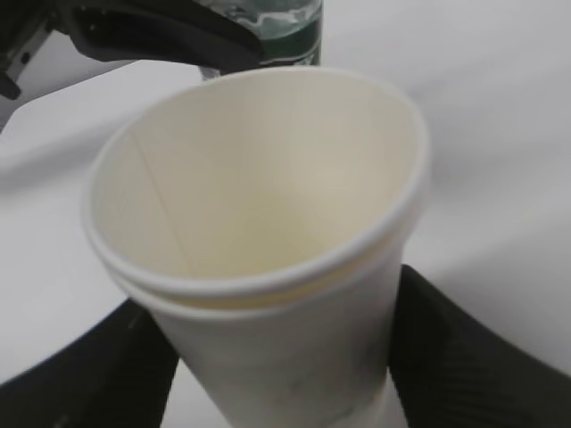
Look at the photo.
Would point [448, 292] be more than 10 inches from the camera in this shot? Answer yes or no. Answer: No
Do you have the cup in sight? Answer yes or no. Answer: Yes
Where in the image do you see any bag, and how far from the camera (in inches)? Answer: Not in this picture
